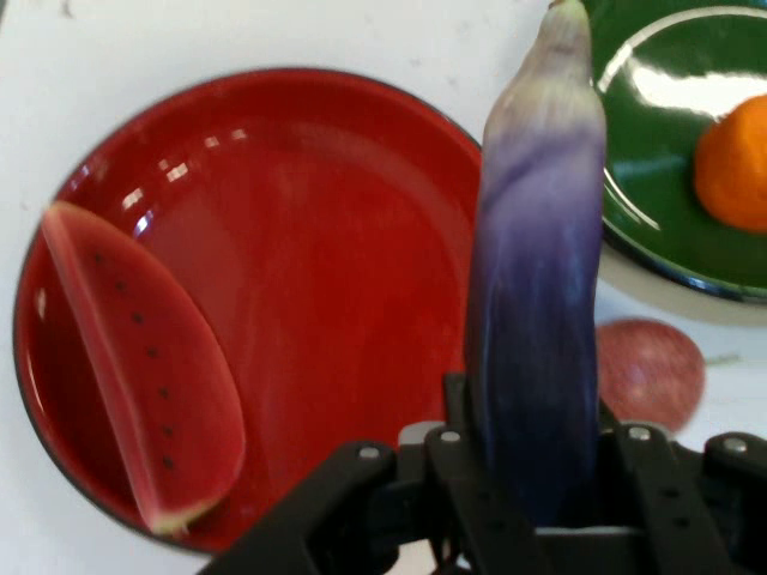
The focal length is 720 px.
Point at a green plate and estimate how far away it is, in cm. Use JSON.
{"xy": [653, 108], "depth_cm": 38.6}
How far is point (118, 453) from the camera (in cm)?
32.5
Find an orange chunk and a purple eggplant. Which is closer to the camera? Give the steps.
Orange chunk: pixel (734, 162), depth: about 32.9 cm
Purple eggplant: pixel (536, 301), depth: about 14.0 cm
Depths: 14.0 < 32.9
Closer to the camera: purple eggplant
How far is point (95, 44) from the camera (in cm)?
42.8
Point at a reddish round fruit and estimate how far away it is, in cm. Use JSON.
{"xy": [653, 373], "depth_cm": 30.1}
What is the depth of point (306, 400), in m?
0.347
